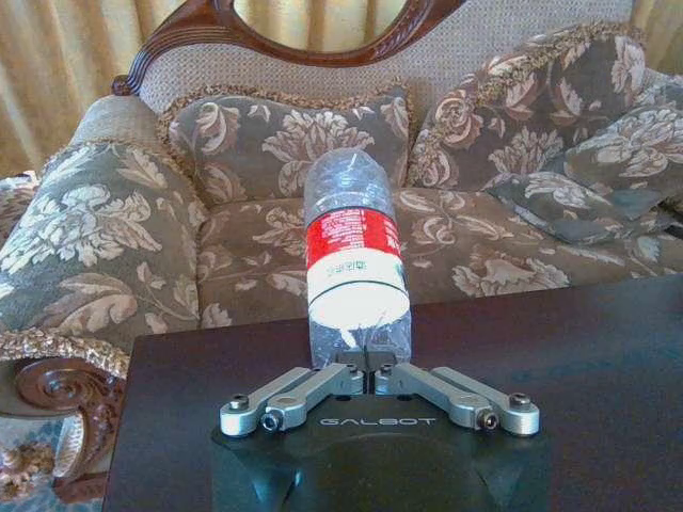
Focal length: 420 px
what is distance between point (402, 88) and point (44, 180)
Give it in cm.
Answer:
Approx. 95.9 centimetres.
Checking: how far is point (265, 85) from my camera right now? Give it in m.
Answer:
Approx. 1.212 metres.
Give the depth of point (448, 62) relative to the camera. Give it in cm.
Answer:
Approx. 133.5 centimetres.
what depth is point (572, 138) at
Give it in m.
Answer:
Approx. 1.294 metres.
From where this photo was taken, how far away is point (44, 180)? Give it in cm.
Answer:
Approx. 85.1 centimetres.
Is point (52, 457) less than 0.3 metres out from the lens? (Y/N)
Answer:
N.
